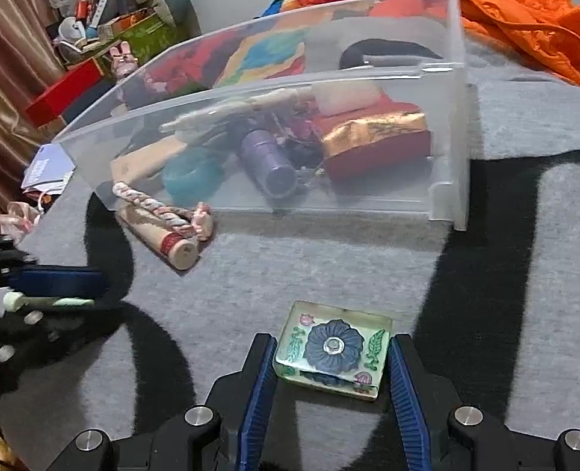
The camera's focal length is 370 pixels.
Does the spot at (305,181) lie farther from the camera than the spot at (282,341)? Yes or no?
Yes
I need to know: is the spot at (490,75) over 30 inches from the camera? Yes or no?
No
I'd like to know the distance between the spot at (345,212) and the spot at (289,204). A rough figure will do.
Approximately 1 inch
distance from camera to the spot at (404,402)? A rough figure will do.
Approximately 3 inches
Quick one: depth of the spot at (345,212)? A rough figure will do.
Approximately 7 inches
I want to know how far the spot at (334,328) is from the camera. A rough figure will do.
Approximately 5 inches
